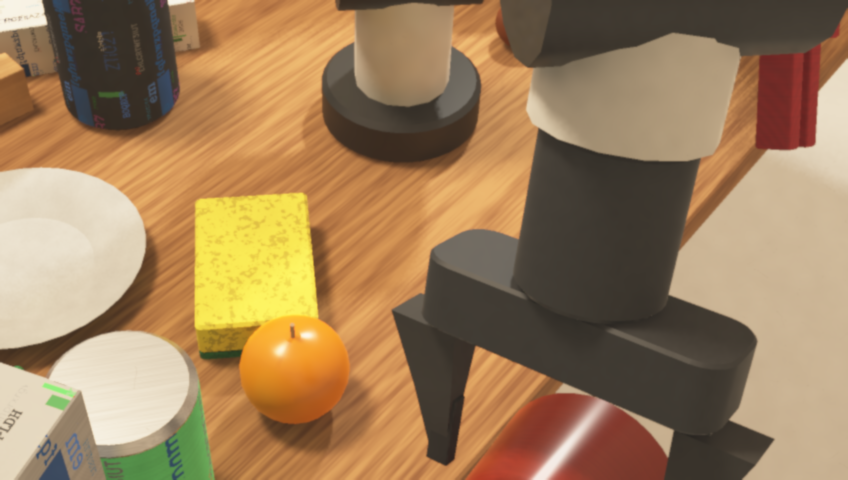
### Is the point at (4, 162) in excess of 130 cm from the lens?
No

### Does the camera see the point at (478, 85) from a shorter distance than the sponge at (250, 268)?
No

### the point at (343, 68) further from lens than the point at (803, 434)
No

